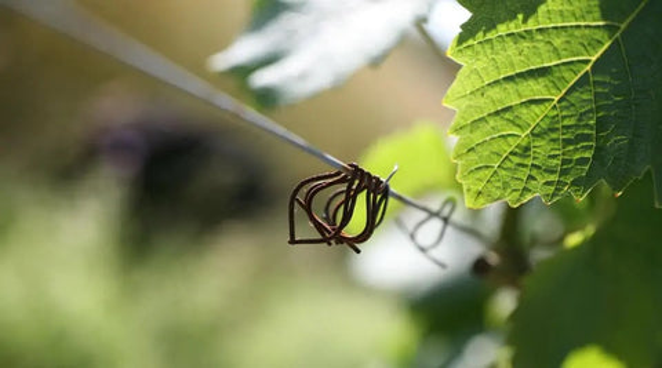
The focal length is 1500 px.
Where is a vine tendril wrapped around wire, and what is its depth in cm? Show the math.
Pixel: (339, 206)
Edges: (290, 222), (389, 189)
Size in pixels = √((389 - 290)² + (222 - 189)²) = 104 px
Actual size ≈ 2.8 cm
Depth = focal length × actual size / size in pixels = 1500 × 2.8 / 104 = 40.4 cm
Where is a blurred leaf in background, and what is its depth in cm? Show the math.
Pixel: (410, 163)
Edges: (348, 228), (446, 141)
Size in pixels = √((446 - 348)² + (228 - 141)²) = 131 px
Actual size ≈ 5.3 cm
Depth = focal length × actual size / size in pixels = 1500 × 5.3 / 131 = 60.7 cm
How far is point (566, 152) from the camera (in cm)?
38.9
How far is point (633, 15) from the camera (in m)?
0.390
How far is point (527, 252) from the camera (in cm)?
53.1
